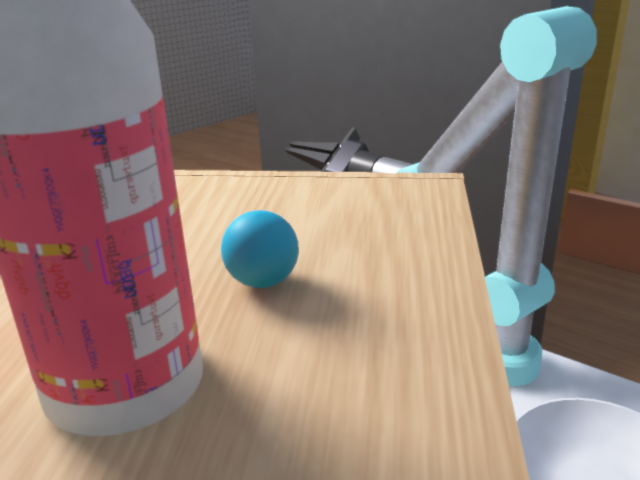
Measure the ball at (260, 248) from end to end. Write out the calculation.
True size ≈ 3.8 cm
Edge pixels: (260, 210), (260, 287)
Size in pixels = 287 - 210 = 77 px
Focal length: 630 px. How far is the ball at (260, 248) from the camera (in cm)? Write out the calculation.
Depth = focal length × true size / size in pixels = 630 × 3.8 / 77 = 31.1 cm
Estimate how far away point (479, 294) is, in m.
0.32
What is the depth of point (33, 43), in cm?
17.6
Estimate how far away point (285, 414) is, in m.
0.25
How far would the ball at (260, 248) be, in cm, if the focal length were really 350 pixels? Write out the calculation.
Depth = focal length × true size / size in pixels = 350 × 3.8 / 77 = 17.3 cm
